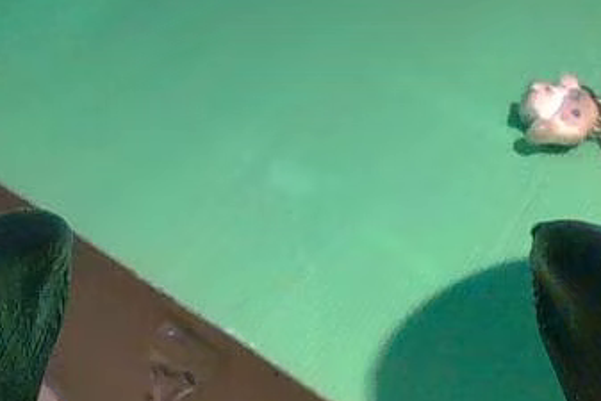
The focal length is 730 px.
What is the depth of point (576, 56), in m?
0.414
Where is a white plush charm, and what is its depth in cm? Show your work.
Pixel: (559, 113)
Edges: (552, 85), (568, 145)
Span in pixels = √((568 − 552)² + (145 − 85)²) = 62 px
Actual span ≈ 3.1 cm
Depth = focal length × actual span / span in pixels = 730 × 3.1 / 62 = 36.5 cm
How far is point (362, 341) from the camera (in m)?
0.300
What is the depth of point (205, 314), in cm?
30.7
